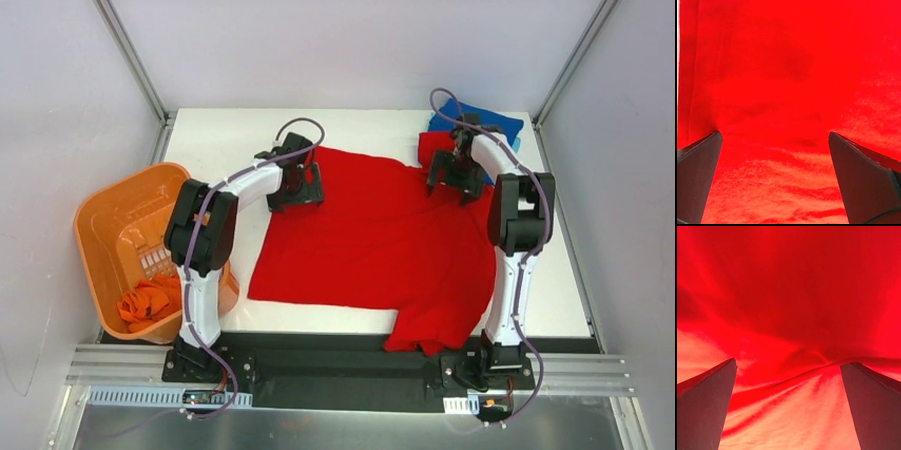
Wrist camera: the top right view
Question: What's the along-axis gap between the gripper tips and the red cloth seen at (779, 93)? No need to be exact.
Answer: 2 centimetres

